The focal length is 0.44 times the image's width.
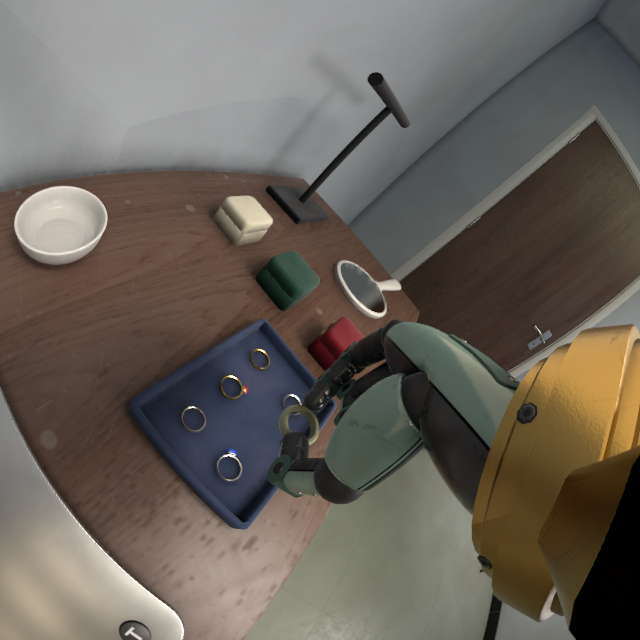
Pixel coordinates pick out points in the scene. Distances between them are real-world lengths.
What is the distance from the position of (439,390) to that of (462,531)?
2310mm

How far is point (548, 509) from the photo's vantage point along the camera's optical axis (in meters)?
0.023

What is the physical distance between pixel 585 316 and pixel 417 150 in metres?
1.208

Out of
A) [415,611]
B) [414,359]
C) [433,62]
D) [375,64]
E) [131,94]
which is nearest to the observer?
[414,359]

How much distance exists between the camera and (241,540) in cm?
14.9

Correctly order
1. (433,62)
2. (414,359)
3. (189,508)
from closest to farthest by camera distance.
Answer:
(414,359) → (189,508) → (433,62)

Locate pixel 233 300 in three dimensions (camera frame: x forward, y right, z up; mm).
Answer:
(273, -86, 19)

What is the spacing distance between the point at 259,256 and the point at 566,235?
1.454 meters

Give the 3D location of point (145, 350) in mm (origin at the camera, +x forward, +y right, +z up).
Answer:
(184, -130, -23)

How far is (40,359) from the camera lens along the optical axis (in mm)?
121

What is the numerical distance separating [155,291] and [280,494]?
7.68 inches

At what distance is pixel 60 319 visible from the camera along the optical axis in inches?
5.64

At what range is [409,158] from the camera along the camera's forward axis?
108.4 cm

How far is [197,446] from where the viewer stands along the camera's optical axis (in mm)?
168

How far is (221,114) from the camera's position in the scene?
0.302 meters

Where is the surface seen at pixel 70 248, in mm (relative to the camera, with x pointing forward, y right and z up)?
(163, -203, 58)

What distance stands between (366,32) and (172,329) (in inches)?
19.86

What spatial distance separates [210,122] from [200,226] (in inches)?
6.32

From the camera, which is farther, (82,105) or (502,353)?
(502,353)

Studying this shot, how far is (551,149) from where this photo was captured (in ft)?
2.768

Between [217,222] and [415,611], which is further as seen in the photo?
[415,611]

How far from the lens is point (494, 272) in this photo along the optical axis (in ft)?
3.997

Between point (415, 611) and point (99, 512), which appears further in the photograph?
point (415, 611)
